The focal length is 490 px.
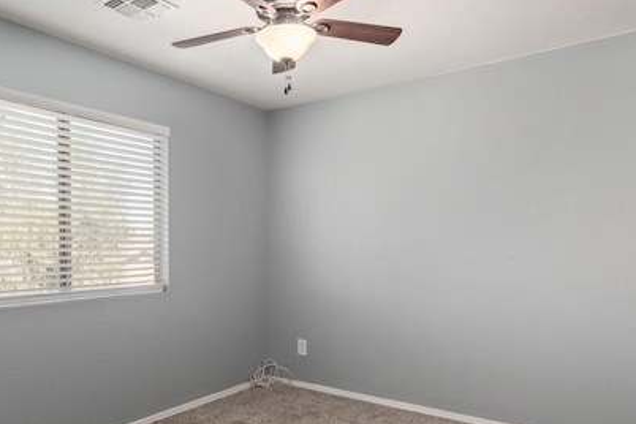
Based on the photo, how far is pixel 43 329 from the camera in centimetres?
257

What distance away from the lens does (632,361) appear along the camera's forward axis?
10.0ft

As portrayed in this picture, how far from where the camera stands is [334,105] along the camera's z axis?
13.7 feet

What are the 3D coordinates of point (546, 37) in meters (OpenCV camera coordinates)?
(1.30, -1.00, 3.19)

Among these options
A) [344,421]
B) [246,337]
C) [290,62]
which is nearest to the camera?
[290,62]

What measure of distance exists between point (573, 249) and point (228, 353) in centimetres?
254

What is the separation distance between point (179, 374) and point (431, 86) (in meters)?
2.77

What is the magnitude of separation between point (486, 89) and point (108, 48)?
248 cm

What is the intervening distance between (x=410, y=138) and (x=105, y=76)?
219cm

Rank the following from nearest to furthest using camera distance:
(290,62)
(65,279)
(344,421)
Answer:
(290,62)
(65,279)
(344,421)

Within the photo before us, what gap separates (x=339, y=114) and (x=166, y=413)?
2664mm

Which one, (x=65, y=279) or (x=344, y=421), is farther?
(x=344, y=421)

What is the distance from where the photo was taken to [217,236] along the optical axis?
3888 mm

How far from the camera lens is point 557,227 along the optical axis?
331cm

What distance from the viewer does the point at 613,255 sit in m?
3.15

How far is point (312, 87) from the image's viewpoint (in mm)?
3906

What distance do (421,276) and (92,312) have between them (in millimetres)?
2315

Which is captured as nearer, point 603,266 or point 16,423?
point 16,423

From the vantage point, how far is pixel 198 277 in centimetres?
368

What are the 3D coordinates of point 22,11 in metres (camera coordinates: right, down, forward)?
(-1.53, -1.04, 2.45)

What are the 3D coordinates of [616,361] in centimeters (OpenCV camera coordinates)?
(171, 88, 310)

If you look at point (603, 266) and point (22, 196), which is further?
point (603, 266)

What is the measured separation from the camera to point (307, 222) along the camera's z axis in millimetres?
4264
